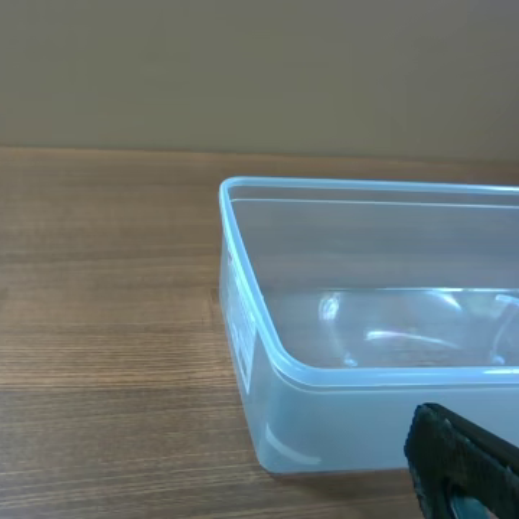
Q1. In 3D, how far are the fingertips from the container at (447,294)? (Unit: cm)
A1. 37.9 cm

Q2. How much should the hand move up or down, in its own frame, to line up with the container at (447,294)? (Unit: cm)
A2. 13.1 cm down

